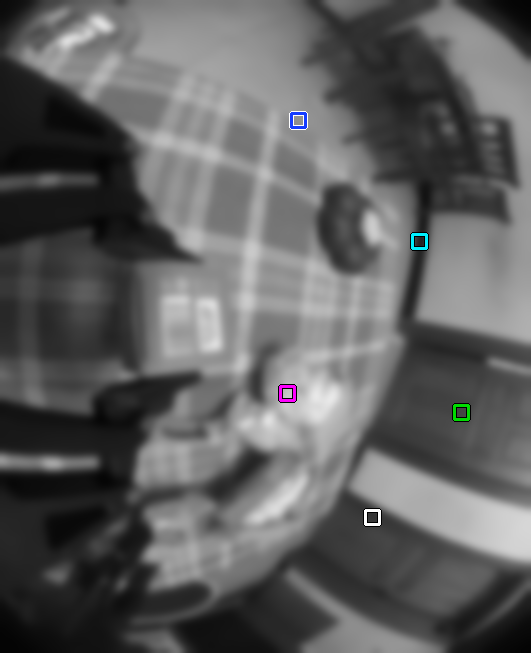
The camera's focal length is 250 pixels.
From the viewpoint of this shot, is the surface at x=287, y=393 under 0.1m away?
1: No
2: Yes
1
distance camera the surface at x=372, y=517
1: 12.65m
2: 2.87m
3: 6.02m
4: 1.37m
4
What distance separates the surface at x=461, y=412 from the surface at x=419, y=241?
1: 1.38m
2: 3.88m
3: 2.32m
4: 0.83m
1
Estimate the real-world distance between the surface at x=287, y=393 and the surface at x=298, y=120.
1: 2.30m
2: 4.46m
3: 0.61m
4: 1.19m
4
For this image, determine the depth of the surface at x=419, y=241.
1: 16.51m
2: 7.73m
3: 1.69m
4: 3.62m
3
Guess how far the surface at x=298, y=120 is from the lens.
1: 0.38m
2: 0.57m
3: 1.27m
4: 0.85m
4
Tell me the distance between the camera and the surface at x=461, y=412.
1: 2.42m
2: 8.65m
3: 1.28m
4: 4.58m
3
